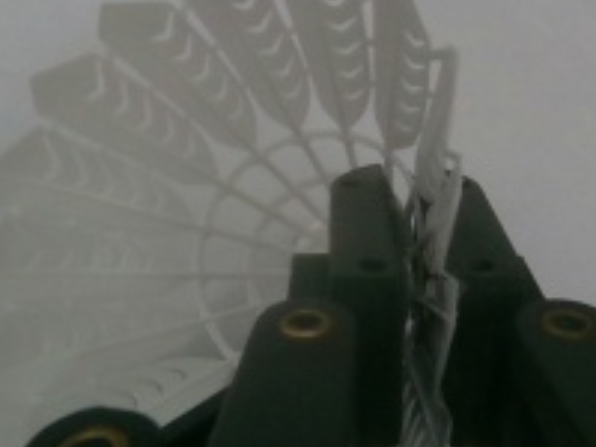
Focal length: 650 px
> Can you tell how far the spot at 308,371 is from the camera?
roughly 2.6 inches
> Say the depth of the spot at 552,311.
roughly 2.8 inches
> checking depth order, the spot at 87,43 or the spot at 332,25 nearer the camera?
the spot at 332,25
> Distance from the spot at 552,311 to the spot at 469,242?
roughly 0.7 inches
